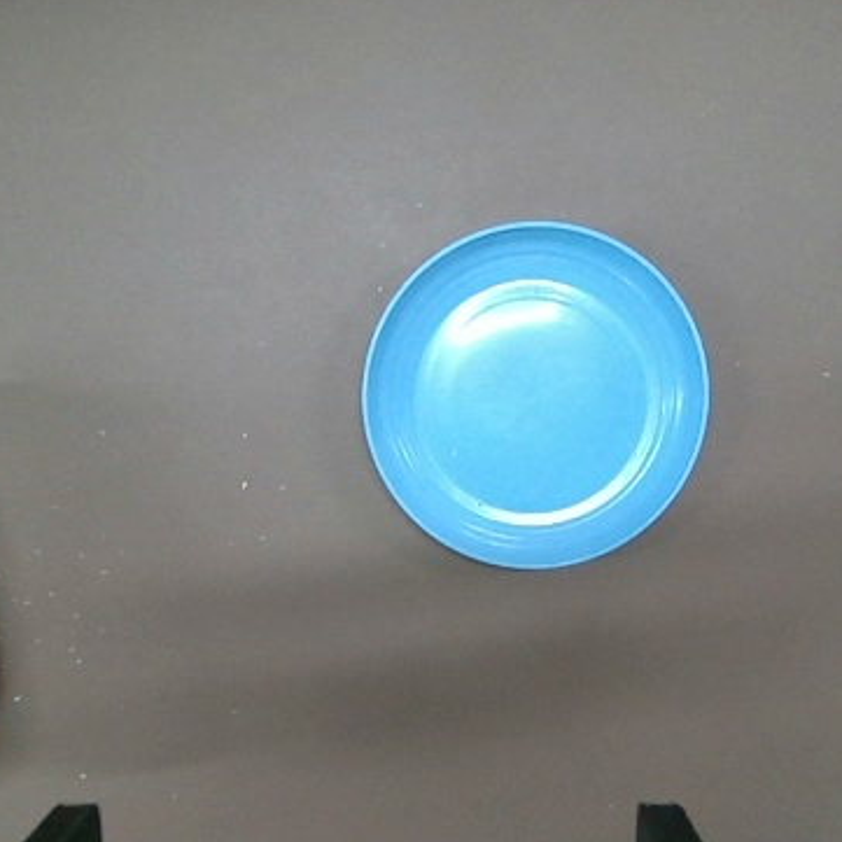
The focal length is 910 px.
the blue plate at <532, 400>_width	19.9 cm
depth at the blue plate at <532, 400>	53.4 cm
